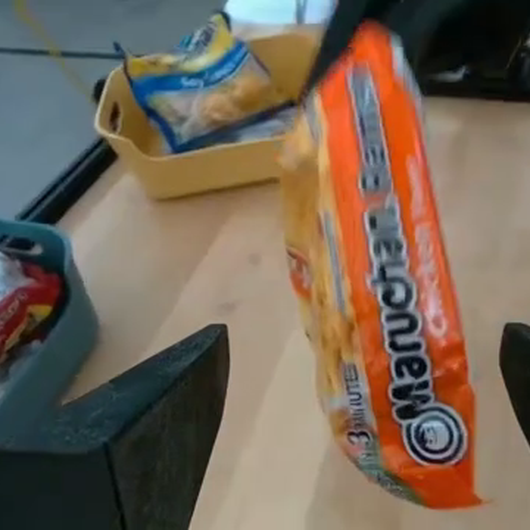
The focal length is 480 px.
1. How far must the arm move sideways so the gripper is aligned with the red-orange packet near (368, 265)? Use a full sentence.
The left/right gap between the gripper fingers and the red-orange packet near (368, 265) measures 0.2 cm to the left.
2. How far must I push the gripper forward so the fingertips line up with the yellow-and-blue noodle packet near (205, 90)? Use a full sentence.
The approach depth from the fingertips to the yellow-and-blue noodle packet near (205, 90) is about 33.9 cm.
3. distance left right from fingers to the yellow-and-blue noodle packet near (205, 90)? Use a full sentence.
I need to move sideways to line up with the yellow-and-blue noodle packet near (205, 90), and the move is 11.4 cm to the left.
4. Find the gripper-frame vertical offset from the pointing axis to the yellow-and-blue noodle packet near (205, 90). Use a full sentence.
For the arm to point straight at the yellow-and-blue noodle packet near (205, 90), its up/down shift in the end effector's frame is 6.0 cm up.
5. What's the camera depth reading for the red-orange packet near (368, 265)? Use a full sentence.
Seen from the camera, the red-orange packet near (368, 265) lies at a depth of 9.0 cm.
